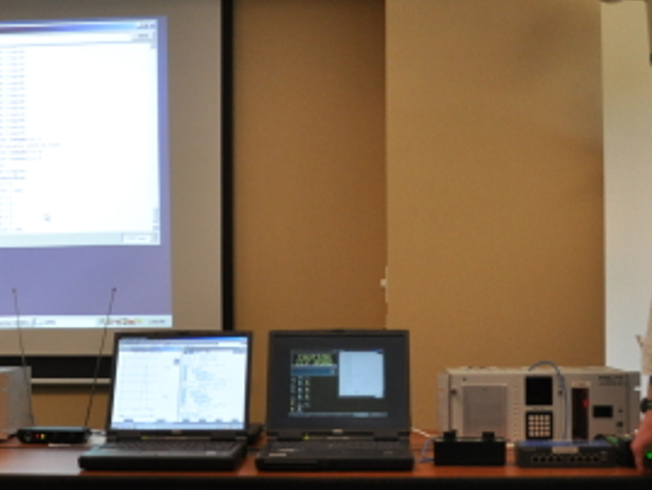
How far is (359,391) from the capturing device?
275 centimetres

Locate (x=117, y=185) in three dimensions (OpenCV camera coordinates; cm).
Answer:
(-79, -22, 379)

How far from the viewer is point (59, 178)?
3.79 m

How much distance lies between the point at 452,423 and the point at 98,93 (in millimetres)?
1922

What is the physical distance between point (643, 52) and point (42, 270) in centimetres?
245

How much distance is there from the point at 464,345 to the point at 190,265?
1.07 metres

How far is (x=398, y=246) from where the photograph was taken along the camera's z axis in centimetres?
352

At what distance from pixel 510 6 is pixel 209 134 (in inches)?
46.9

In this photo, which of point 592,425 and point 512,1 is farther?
point 512,1

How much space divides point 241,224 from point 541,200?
1.14 meters

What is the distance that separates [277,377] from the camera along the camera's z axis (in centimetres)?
276

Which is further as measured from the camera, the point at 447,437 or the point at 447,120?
the point at 447,120

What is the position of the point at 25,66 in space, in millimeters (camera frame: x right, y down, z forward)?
(-1141, -675, 3819)

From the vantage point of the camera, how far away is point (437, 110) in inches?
139

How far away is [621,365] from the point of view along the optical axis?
152 inches

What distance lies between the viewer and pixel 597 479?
91.4 inches

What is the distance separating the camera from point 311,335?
280 centimetres

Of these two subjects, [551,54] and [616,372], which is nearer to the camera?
[616,372]

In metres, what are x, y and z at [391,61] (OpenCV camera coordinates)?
(0.23, -0.64, 3.55)

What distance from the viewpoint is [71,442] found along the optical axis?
2934mm

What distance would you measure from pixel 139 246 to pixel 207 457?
1488 mm
